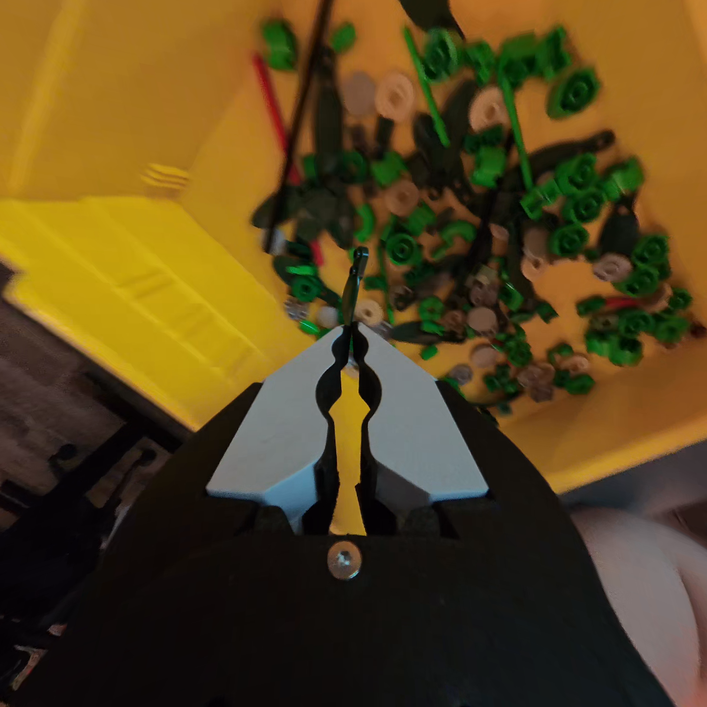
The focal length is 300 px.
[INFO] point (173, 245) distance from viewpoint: 15 cm.
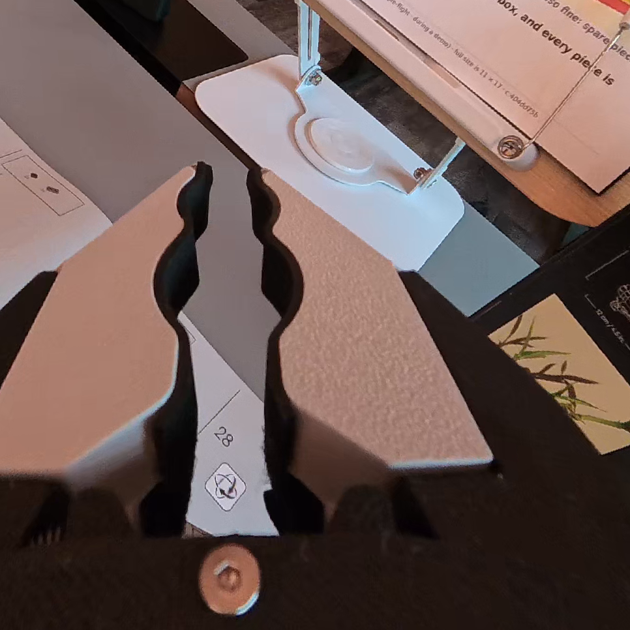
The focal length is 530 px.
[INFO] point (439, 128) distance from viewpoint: 209 cm.
